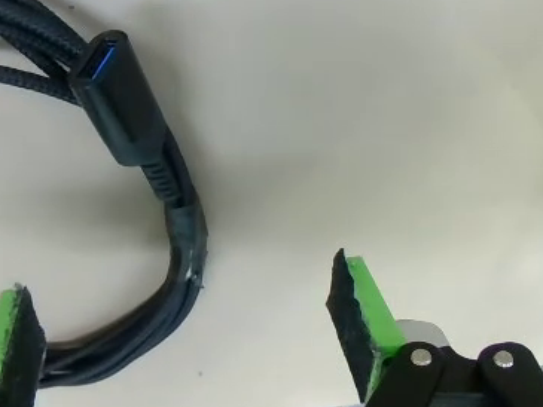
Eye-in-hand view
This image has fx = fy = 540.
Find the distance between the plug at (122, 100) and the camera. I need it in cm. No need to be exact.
12 centimetres
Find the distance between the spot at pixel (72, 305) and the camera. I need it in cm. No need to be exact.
20 centimetres
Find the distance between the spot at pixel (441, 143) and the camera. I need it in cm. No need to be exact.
18 centimetres
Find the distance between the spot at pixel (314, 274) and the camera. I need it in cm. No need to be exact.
21 centimetres
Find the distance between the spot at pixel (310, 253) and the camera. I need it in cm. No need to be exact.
21 centimetres
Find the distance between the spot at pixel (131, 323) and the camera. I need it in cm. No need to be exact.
20 centimetres
